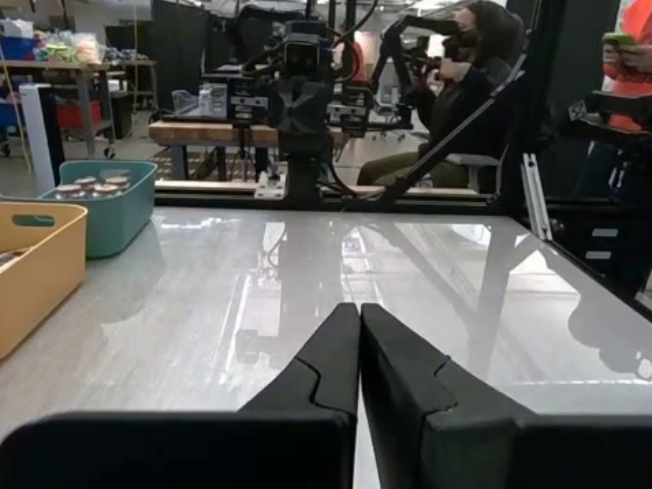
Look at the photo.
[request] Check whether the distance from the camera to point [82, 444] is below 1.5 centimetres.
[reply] no
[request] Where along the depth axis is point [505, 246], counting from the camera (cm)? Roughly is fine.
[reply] about 63 centimetres
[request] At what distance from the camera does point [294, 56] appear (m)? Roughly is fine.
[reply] about 0.56 metres
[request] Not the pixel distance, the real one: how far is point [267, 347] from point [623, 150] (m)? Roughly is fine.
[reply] about 0.72 metres
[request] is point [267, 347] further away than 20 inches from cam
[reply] no
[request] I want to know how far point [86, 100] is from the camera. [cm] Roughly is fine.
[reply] about 440 centimetres
